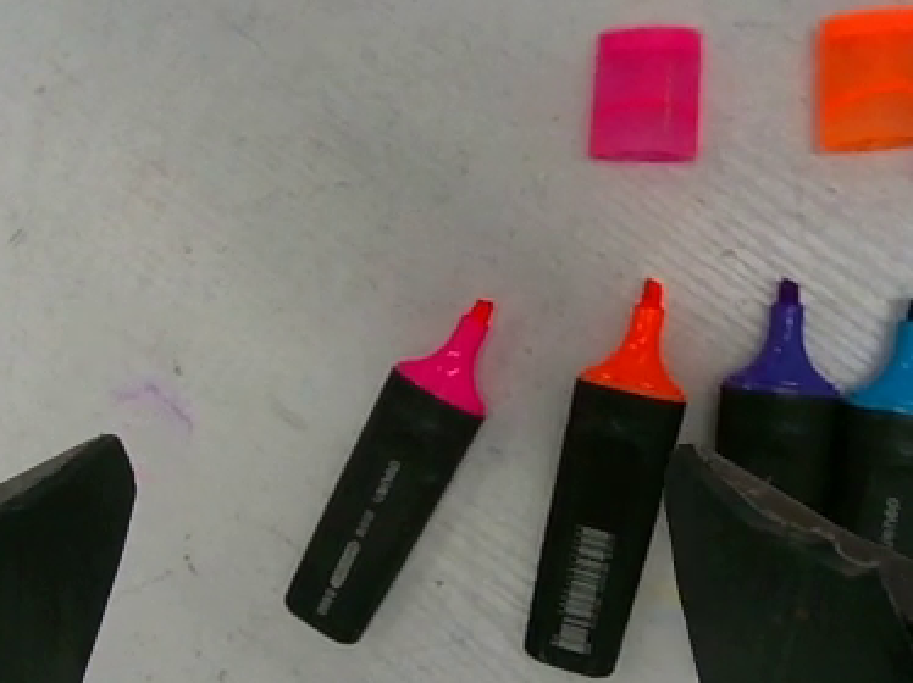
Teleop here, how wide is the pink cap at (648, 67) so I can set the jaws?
2.5 centimetres
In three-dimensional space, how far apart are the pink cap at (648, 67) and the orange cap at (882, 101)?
5.4 centimetres
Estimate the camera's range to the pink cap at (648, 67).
22.9 centimetres
